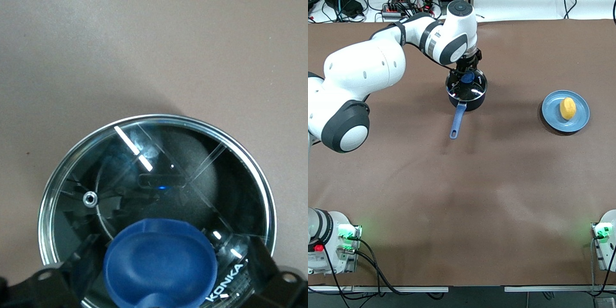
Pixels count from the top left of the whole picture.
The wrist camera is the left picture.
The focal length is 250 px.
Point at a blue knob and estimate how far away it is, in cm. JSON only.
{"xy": [160, 263], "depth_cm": 13.8}
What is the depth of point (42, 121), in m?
0.24
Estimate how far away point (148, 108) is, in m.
0.25
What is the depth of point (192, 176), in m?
0.24
